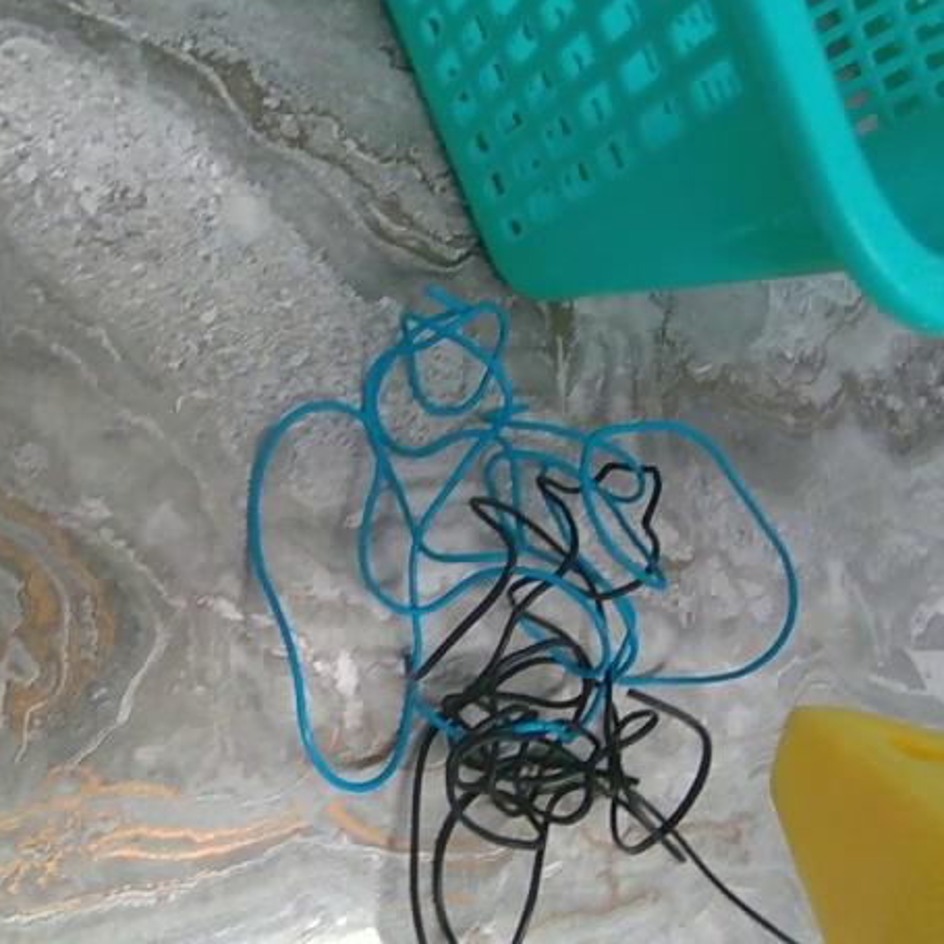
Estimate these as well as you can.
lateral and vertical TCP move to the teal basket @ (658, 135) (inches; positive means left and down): (-2.1, -2.3)
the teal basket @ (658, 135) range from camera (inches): 6.0
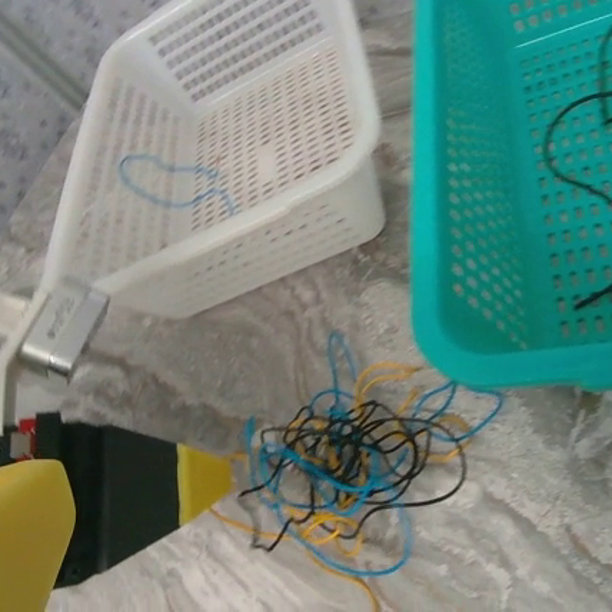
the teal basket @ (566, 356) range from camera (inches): 7.7
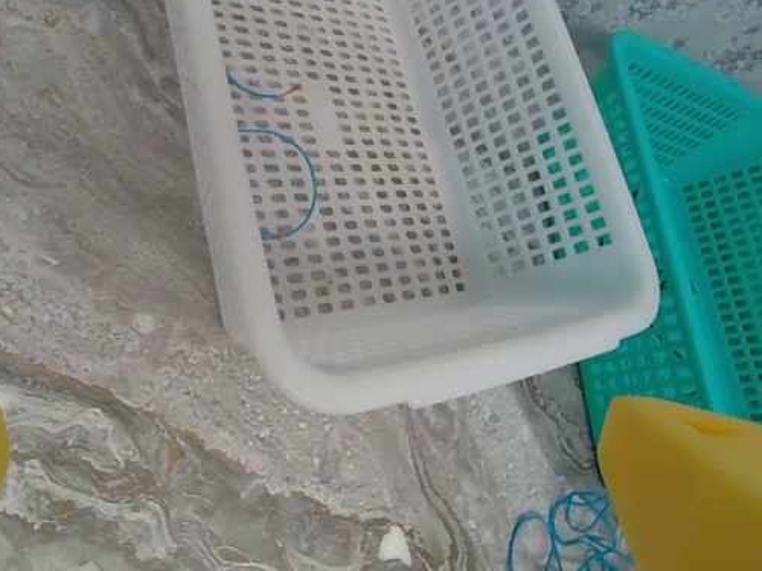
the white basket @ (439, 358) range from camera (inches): 9.5
